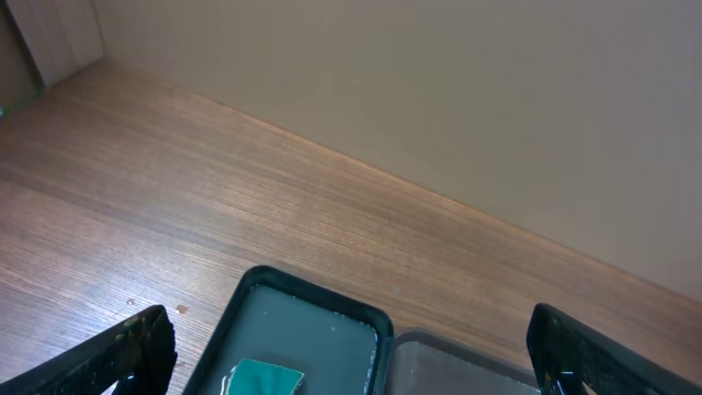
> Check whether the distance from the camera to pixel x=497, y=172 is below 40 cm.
No.
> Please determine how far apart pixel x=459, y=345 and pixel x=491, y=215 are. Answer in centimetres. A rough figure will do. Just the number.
26
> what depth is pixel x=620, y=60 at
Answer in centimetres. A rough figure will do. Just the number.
41
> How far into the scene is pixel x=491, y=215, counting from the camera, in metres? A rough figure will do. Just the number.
0.63
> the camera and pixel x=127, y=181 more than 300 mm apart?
Yes.
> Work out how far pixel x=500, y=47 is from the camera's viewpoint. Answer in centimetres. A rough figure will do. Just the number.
44
